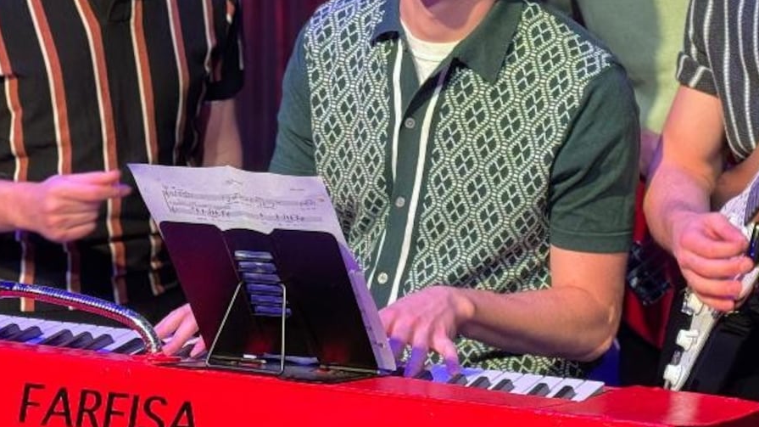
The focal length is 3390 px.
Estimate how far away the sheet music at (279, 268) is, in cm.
421.9
